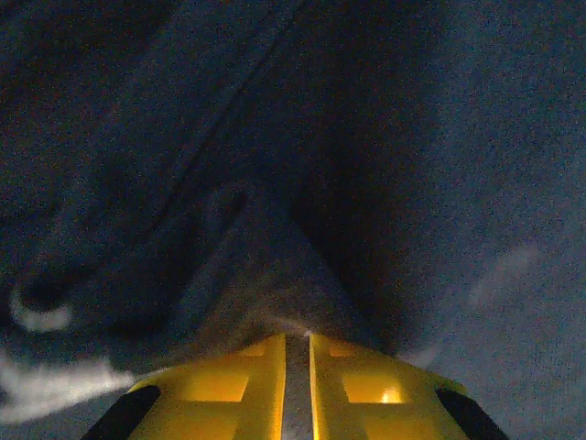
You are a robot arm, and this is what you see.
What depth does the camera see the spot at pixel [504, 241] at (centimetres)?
Roughly 10 cm.
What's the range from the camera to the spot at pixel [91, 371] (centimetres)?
The camera is 8 cm from the spot at pixel [91, 371].
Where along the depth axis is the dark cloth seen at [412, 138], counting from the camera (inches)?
It's roughly 3 in from the lens.
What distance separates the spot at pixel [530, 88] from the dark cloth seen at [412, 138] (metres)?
The distance is about 0.03 m.
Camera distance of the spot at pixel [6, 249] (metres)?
The spot at pixel [6, 249] sits about 0.08 m away.
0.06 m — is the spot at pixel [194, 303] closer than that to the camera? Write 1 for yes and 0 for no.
0
